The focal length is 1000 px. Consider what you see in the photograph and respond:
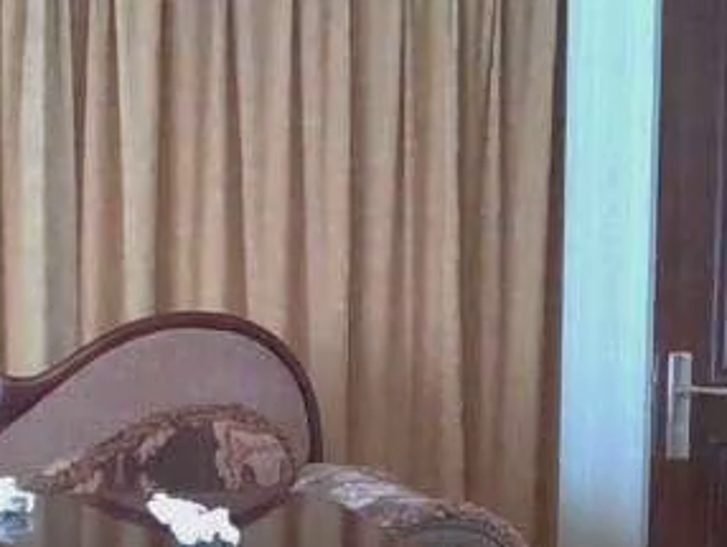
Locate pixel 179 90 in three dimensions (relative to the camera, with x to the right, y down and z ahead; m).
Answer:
(-0.541, -0.529, 2.965)

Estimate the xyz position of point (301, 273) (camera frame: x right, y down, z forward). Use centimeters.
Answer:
(-18.9, 0.4, 301.2)

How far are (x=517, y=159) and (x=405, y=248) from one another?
1.537 feet

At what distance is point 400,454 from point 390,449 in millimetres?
39

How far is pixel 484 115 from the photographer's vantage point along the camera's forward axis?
10.643 feet

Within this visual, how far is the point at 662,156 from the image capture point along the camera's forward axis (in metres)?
2.31

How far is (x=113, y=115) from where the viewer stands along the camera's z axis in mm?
2897

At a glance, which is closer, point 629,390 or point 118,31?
point 629,390

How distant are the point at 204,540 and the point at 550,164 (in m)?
2.63

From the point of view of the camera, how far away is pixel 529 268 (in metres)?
3.24

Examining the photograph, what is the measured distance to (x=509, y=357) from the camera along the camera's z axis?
3199 millimetres

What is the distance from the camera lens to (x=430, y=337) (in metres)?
3.10

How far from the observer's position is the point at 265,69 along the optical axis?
3.04 m

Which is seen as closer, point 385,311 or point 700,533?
point 700,533

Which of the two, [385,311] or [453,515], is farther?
[385,311]

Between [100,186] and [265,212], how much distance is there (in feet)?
1.60

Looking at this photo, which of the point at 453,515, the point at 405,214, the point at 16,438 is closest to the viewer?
the point at 453,515

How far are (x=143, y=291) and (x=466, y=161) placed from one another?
1088 mm

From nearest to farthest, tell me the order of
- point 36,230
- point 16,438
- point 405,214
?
point 16,438 < point 36,230 < point 405,214

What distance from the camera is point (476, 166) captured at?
3.22 metres

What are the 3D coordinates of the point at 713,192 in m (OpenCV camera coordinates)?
(0.771, -0.173, 2.309)

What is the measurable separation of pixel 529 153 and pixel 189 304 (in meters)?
1.19

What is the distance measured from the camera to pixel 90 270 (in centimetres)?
283.5
